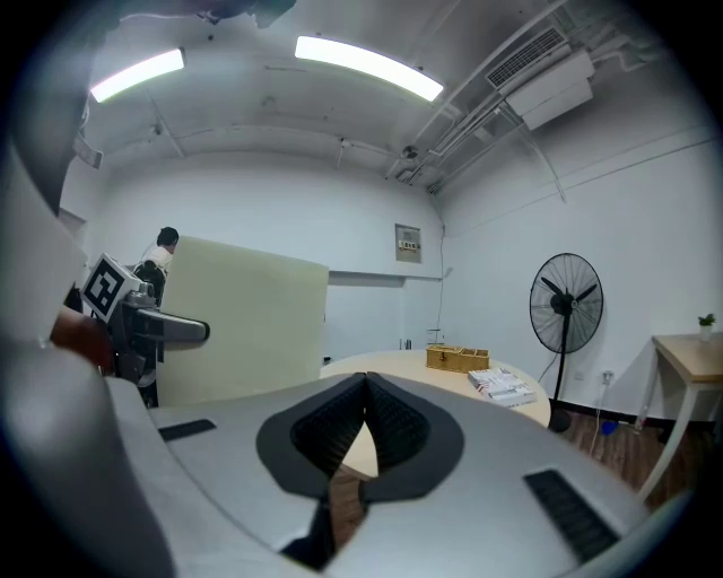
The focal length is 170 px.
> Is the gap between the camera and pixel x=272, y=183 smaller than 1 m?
no
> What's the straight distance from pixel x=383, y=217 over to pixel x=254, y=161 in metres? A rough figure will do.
about 1.9 m
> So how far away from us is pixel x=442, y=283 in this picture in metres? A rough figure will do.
about 2.6 m
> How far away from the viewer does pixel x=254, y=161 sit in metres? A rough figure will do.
about 1.7 m
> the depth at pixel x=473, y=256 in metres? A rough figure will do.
about 2.1 m
